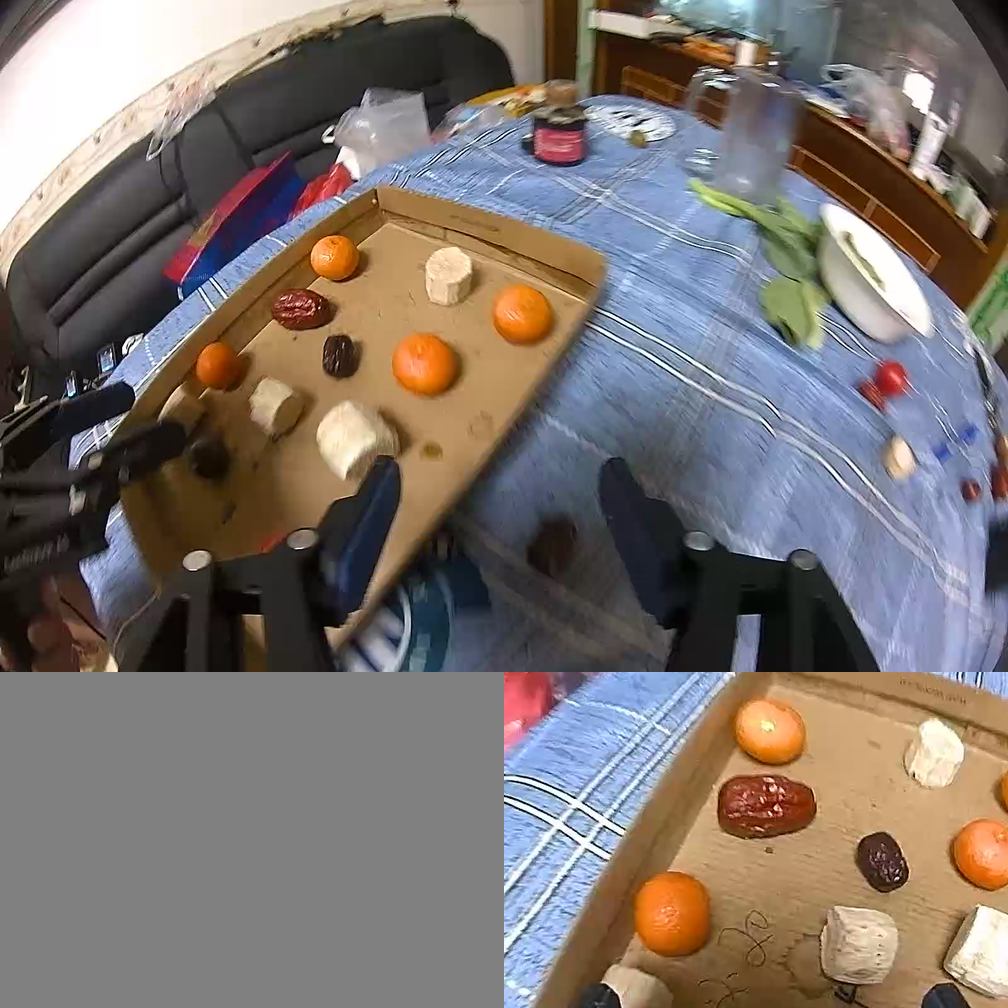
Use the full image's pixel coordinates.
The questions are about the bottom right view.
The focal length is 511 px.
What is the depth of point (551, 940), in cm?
19.1
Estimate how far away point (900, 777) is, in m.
0.274
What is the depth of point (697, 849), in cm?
22.9
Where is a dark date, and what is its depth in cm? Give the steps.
Pixel: (883, 862)
Edge pixels: (868, 835), (895, 889)
Apparent size = sqrt((895 - 868)^2 + (889 - 835)^2) = 60 px
Real size: about 2.6 cm
Depth = focal length * real size / apparent size = 511 * 2.6 / 60 = 22.1 cm
